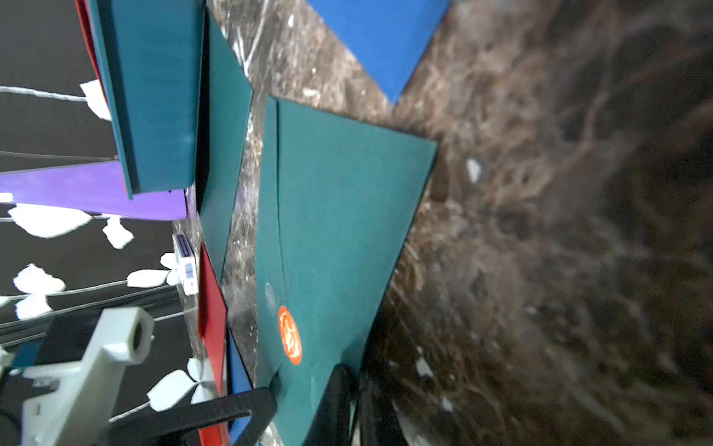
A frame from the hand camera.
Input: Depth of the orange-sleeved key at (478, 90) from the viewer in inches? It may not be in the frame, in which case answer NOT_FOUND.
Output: NOT_FOUND
